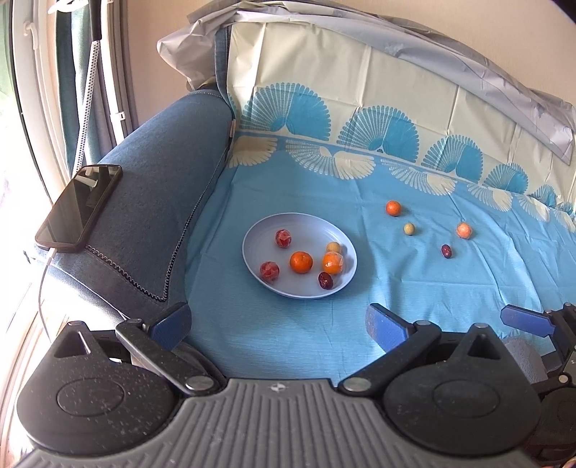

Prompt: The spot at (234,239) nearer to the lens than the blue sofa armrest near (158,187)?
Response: Nope

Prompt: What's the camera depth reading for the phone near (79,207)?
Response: 10.6 in

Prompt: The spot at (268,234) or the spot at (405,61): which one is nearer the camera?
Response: The spot at (268,234)

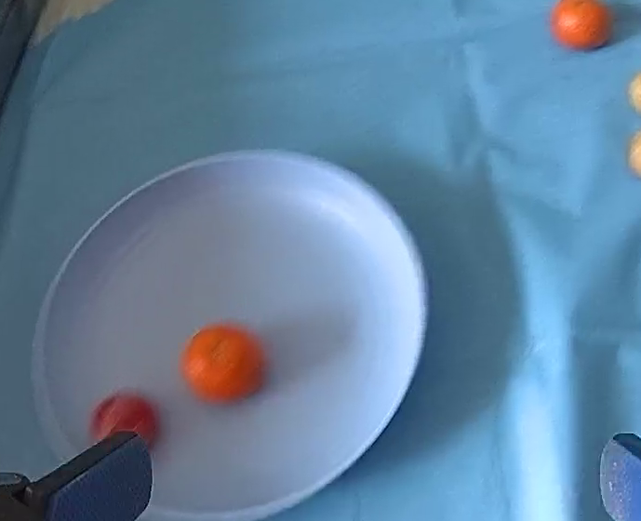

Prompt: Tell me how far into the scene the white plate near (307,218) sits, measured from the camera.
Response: 14.3 in

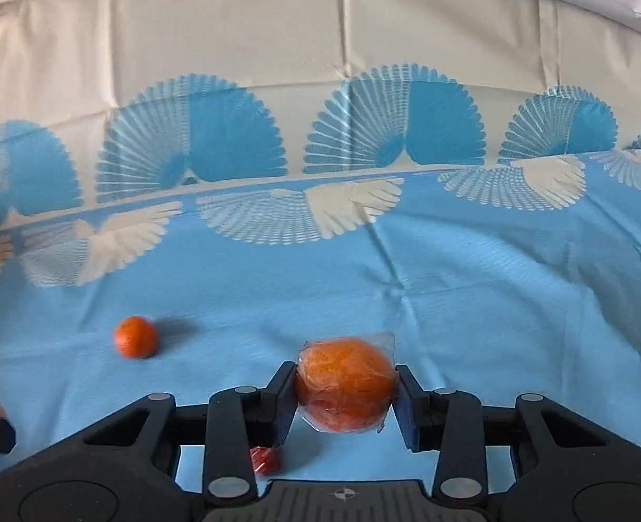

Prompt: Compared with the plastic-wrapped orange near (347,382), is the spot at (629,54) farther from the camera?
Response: Yep

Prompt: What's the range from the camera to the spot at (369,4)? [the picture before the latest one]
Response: 18.2 in

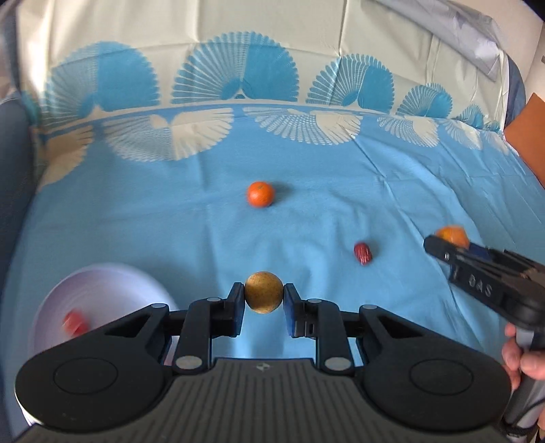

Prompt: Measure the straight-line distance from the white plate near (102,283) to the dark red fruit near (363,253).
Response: 12.8 in

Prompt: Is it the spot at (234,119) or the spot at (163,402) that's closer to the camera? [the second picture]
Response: The spot at (163,402)

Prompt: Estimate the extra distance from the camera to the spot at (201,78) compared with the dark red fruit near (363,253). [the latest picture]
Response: 4.7 in

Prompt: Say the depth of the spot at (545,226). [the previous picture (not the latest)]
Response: 15.8 in

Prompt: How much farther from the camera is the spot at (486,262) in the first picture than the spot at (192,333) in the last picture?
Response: 17.0 in

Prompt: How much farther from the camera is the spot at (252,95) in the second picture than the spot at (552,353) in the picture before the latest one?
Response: 7.0 in

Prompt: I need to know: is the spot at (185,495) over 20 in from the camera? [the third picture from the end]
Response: Nope

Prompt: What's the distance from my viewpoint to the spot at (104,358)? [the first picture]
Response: 2.5 in

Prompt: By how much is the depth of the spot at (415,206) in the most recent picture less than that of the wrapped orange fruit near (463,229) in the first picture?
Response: 6.4 in

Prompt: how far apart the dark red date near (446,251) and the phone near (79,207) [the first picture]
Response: 26.3 in

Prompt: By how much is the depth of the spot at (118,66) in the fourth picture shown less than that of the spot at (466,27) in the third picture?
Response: 4.7 in

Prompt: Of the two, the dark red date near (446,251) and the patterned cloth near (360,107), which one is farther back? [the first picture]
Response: The patterned cloth

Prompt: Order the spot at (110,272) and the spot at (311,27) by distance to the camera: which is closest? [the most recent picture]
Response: The spot at (110,272)

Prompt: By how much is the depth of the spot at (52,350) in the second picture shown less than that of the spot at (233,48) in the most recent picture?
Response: 2.8 in

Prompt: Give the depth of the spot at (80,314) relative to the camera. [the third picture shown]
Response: 14.3 in

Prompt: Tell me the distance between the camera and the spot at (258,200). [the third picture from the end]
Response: 14.7 in

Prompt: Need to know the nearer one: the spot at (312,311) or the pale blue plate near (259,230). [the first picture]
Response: The spot at (312,311)

